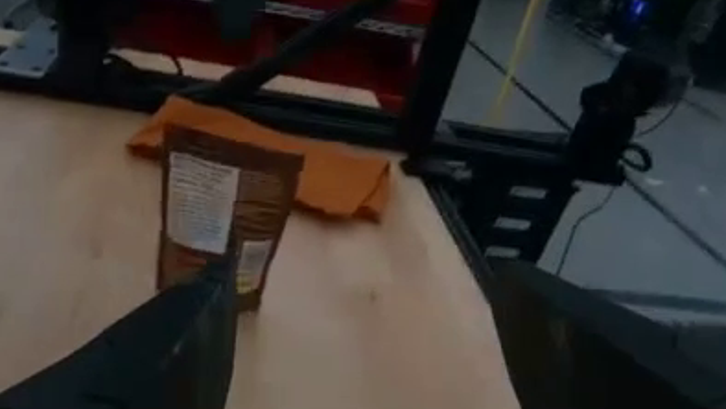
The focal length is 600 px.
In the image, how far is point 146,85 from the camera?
0.607 metres

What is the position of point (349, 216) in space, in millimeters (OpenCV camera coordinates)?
(-13, 10, 529)

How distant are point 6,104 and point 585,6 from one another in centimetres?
480.8

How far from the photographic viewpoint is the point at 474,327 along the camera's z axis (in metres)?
0.447

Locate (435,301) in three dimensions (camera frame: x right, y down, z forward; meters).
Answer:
(0.054, 0.073, 0.460)

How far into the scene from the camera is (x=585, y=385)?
3.19 inches

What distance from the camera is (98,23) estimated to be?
56.1 centimetres

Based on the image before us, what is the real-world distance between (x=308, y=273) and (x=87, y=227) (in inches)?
6.49

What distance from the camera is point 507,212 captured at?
747 millimetres

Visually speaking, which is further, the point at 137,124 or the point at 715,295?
the point at 715,295

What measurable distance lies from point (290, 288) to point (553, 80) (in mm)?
3570

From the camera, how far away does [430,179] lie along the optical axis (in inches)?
25.43

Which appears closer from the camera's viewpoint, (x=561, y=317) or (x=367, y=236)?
(x=561, y=317)

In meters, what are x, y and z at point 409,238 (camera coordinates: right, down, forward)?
(0.039, 0.029, 0.526)

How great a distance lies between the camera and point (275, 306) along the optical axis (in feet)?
1.325

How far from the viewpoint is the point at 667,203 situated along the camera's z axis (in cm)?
291.1

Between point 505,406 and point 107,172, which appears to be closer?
point 505,406

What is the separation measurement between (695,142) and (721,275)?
1.715 meters

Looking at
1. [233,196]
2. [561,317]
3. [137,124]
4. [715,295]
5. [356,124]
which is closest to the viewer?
[561,317]

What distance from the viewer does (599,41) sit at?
4.727 m

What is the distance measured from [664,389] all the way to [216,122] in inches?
21.81

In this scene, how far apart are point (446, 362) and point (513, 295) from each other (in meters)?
0.319

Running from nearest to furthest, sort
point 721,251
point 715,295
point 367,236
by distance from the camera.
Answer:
1. point 367,236
2. point 715,295
3. point 721,251
